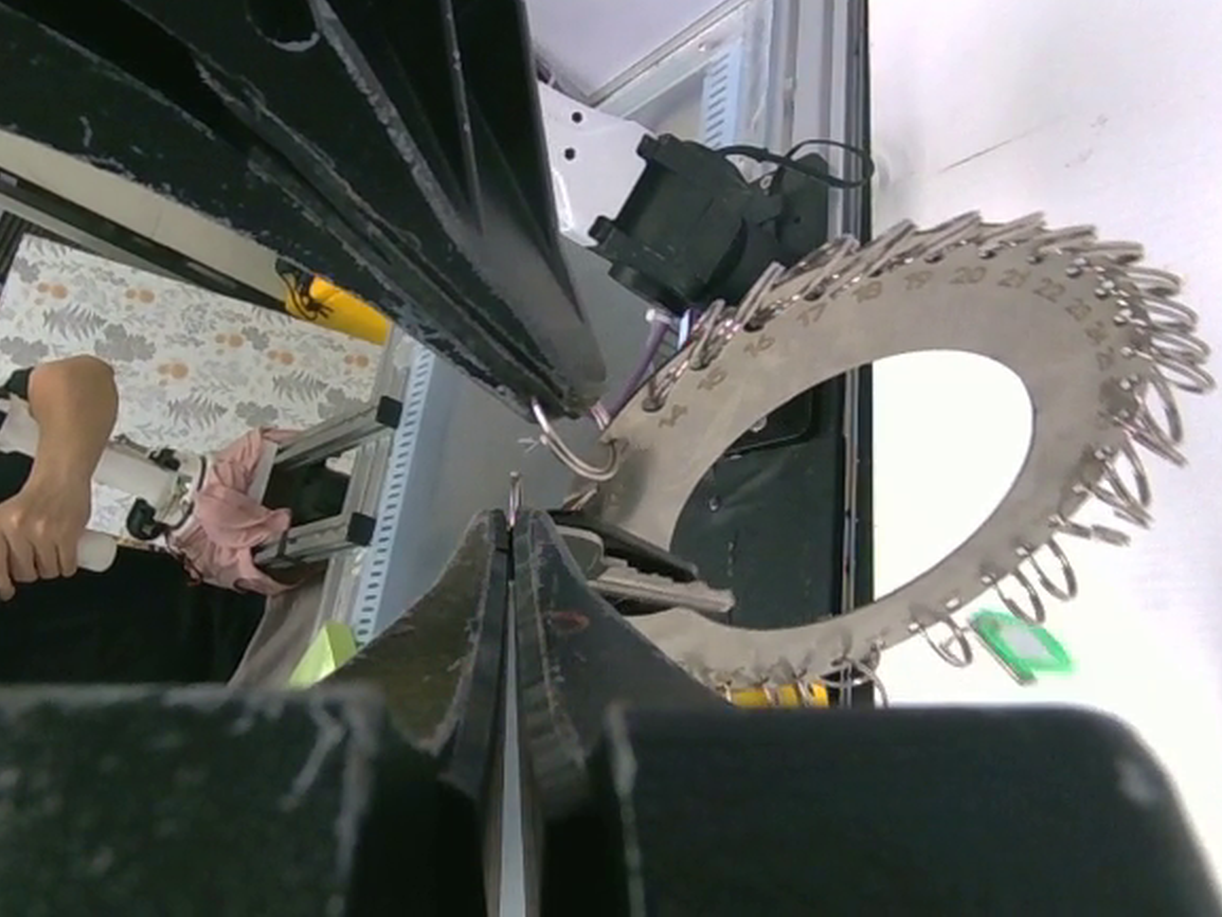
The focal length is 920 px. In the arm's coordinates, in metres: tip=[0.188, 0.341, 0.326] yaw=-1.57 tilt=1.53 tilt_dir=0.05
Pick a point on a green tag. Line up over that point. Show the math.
Green tag: at (1017, 657)
Going straight down, the gripper lands at: (1209, 806)
Gap right in the image ≈ -0.044 m
Gap up in the image ≈ 0.066 m
Image right, in the arm's axes = (cos(yaw), sin(yaw)) = (cos(-1.57), sin(-1.57)) = (0.001, -1.000)
Image up, in the arm's axes = (-sin(yaw), cos(yaw)) = (1.000, 0.001)
Move = gap right * image right + gap up * image up = -0.044 * (0.001, -1.000) + 0.066 * (1.000, 0.001) = (0.066, 0.044) m
New position = tip + move = (0.188, 0.341) + (0.066, 0.044) = (0.254, 0.385) m
Distance to move = sqrt(0.066^2 + 0.044^2) = 0.079 m
Lined up before the move (within 0.02 m)? 0.079 >= 0.02, so no
